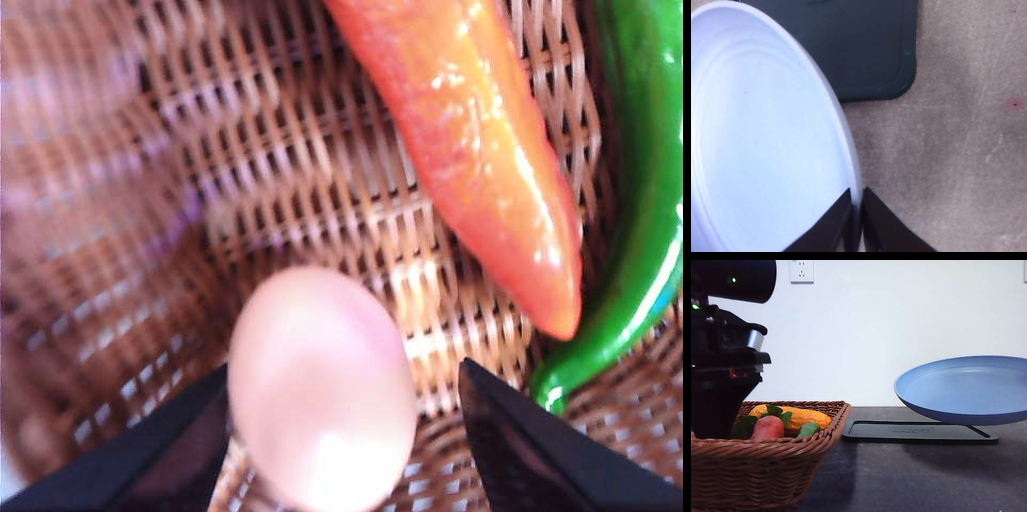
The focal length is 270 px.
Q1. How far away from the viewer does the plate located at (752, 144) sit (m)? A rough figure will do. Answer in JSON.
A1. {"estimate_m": 0.18}

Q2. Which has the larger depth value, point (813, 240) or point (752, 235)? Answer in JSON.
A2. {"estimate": "point (752, 235)"}

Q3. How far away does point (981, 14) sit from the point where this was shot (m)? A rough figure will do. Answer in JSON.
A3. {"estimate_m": 0.22}

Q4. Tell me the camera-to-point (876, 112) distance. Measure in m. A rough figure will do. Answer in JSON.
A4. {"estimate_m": 0.24}

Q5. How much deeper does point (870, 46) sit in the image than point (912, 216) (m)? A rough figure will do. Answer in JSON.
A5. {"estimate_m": 0.04}

